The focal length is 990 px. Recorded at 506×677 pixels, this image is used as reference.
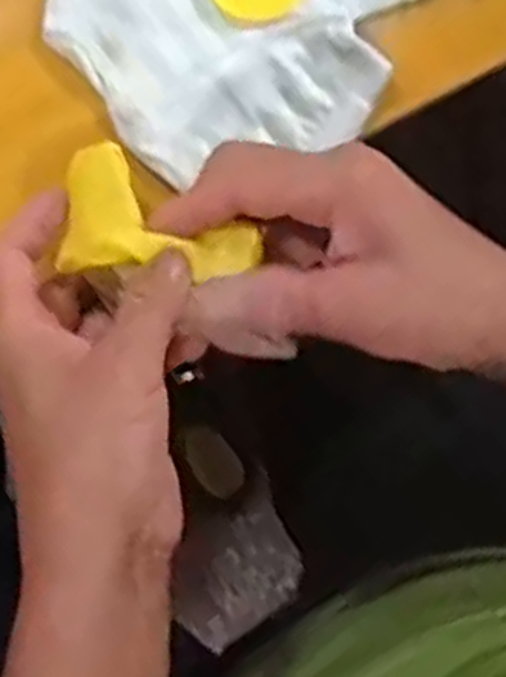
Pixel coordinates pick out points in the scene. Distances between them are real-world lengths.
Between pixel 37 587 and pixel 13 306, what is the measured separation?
0.089 m

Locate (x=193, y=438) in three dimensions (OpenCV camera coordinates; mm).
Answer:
(-53, 86, 896)

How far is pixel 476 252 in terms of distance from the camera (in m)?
0.334

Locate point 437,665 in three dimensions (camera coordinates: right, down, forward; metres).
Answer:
(0.059, 0.105, 0.347)

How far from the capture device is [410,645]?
0.373m

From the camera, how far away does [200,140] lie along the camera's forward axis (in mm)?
426

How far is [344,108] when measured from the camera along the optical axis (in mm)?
431

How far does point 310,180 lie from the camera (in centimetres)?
33.8

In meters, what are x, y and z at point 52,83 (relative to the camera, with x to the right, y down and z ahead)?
(-0.089, -0.114, 0.429)

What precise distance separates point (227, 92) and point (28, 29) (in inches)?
3.72

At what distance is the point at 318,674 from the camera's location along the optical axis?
398mm

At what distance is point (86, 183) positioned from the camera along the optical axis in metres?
0.380

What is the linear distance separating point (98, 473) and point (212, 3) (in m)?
0.232

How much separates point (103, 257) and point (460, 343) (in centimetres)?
12.7

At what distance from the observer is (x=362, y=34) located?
0.431 metres

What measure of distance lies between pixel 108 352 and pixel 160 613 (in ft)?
0.269

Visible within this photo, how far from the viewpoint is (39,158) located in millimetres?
429
